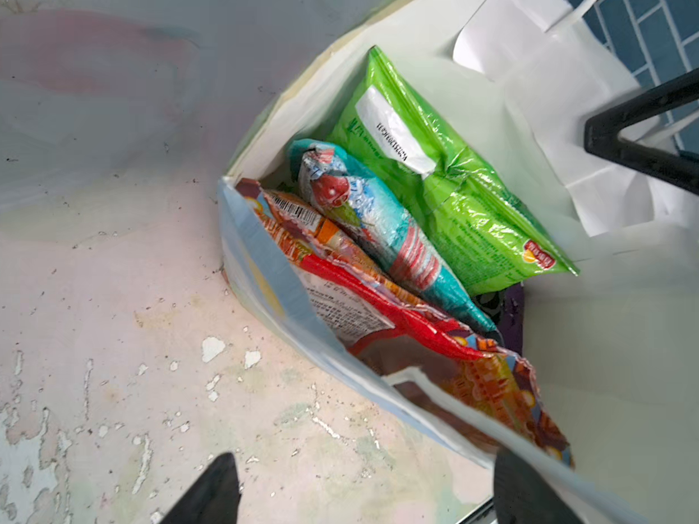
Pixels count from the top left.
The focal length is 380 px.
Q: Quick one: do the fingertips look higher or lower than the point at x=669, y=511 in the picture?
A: Higher
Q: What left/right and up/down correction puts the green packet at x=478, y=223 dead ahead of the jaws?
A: 62mm right; 1mm up
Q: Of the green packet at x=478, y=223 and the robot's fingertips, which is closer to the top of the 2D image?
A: The green packet at x=478, y=223
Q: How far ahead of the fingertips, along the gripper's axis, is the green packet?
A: Approx. 129mm
